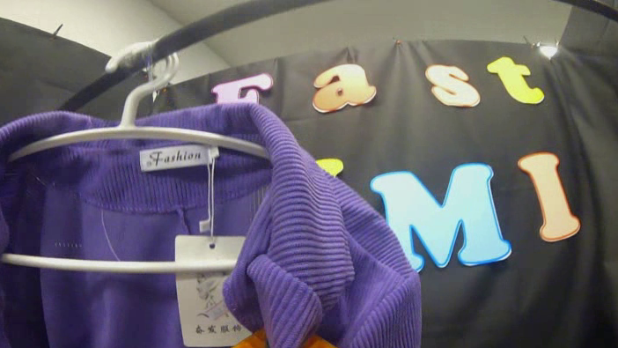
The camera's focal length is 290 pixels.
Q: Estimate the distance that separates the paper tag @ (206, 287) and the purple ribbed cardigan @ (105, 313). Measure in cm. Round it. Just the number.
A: 8
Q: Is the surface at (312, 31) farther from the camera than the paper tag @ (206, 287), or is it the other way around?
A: surface at (312, 31)
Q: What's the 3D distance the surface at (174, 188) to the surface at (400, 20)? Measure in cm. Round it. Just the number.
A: 291
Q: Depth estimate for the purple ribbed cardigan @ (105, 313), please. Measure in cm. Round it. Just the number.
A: 13
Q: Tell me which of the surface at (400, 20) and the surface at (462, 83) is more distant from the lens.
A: surface at (400, 20)
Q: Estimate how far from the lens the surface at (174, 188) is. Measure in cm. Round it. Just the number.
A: 18
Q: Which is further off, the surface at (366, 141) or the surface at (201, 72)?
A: surface at (201, 72)
